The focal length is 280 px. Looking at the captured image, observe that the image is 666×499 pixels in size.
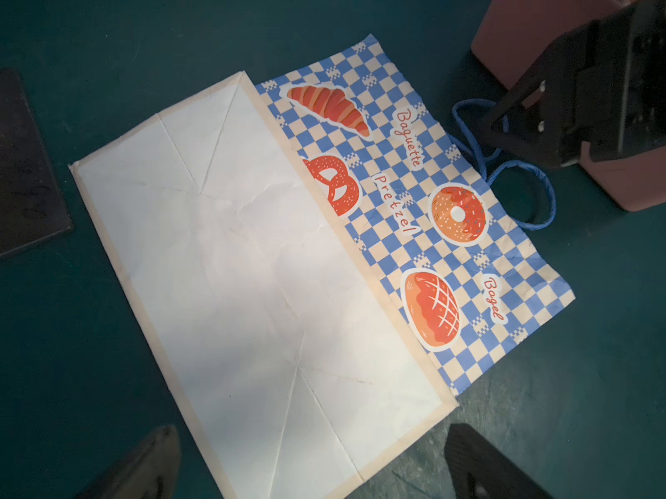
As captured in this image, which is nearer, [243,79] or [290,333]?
[290,333]

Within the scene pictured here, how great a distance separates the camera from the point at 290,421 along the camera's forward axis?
0.166 meters

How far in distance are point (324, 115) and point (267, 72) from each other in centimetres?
6.1

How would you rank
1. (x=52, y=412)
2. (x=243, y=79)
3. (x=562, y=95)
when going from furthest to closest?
(x=243, y=79) → (x=562, y=95) → (x=52, y=412)

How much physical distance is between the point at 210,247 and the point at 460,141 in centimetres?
22.3

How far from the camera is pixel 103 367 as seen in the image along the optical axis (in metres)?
0.158

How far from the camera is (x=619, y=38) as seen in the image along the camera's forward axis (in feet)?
0.514

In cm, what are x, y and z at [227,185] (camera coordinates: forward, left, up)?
(20.3, 7.9, 4.4)

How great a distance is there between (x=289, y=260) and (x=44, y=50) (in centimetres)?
24.8

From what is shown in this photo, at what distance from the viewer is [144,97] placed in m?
0.213

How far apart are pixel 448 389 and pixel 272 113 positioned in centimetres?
23.1

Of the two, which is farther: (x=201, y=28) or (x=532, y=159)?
(x=201, y=28)

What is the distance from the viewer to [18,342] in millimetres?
153

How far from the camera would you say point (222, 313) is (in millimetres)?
178

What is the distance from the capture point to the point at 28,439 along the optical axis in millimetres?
141

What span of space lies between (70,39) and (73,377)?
9.56 inches

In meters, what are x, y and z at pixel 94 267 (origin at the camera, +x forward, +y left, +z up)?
(0.173, 0.158, -0.011)

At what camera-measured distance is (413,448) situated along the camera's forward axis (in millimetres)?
176

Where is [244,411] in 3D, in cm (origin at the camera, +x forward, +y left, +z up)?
(16.4, 5.5, -9.3)

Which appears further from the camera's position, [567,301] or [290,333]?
[567,301]

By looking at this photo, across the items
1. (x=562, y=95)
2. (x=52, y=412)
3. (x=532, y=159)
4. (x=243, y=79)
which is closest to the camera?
(x=52, y=412)

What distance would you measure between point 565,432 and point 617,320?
97 mm

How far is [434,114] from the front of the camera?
25.8 cm
